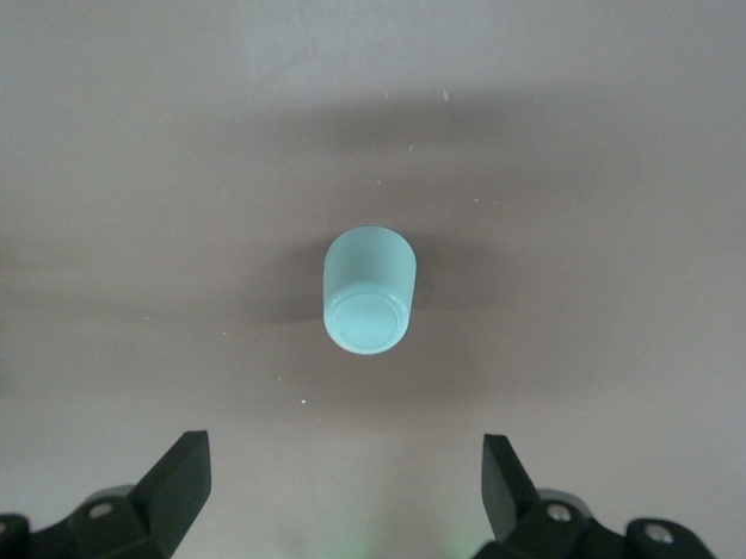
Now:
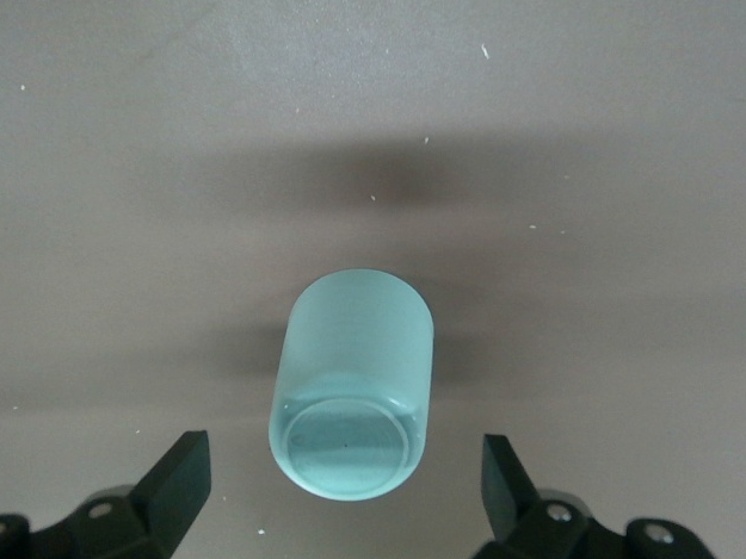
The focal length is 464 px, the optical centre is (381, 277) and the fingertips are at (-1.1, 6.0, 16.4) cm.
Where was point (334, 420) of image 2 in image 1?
[360, 306]
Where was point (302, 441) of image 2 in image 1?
[342, 318]
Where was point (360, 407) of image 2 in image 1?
[374, 299]
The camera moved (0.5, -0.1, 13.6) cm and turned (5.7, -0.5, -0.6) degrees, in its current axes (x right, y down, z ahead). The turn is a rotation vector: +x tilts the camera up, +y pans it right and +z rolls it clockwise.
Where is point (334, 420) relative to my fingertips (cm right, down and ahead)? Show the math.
Match in image 1: (360, 306)
Lens distortion: small
Corrected for the turn = (360, 306) rotated by (-5.7, 0.5, 0.6) degrees = (363, 353)
Disparity in y = 353 − 420 = -67 px
Pixels from centre = 353 − 277 = 76 px
Depth = (focal length × move down − pixels from centre × move ahead) ÷ disparity = (464 × (-0.1) − 76 × 13.6) ÷ (-67) = (-46.4 − 1033.6) ÷ (-67) = -1080 ÷ (-67) = 16.1 cm
Right of the camera = (x − centre x) × depth ÷ focal length = (334 − 381) × 16.1 ÷ 464 = -1.6 cm
Down from the camera = (y − centre y) × depth ÷ focal length = (420 − 277) × 16.1 ÷ 464 = 5.0 cm
Offset = (right, down, depth) − fingertips = (-1.6, 5.0, 16.1) − (-1.1, 6.0, 16.4) = (-0.5, -1.0, -0.3) cm
Between the fingers? maybe
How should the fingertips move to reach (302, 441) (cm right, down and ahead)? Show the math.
Match in image 1: (342, 318)
Lens distortion: small
Corrected for the turn = (342, 318) rotated by (-5.7, 0.5, 0.6) degrees = (345, 365)
Disparity in y = 365 − 441 = -76 px
Pixels from centre = 365 − 277 = 88 px
Depth = (focal length × move down − pixels from centre × move ahead) ÷ disparity = (464 × (-0.1) − 88 × 13.6) ÷ (-76) = (-46.4 − 1196.8) ÷ (-76) = -1243.2 ÷ (-76) = 16.4 cm
Right of the camera = (x − centre x) × depth ÷ focal length = (302 − 381) × 16.4 ÷ 464 = -2.8 cm
Down from the camera = (y − centre y) × depth ÷ focal length = (441 − 277) × 16.4 ÷ 464 = 5.8 cm
Offset = (right, down, depth) − fingertips = (-2.8, 5.8, 16.4) − (-1.1, 6.0, 16.4) = (-1.7, -0.2, 0.0) cm
Between the fingers? yes
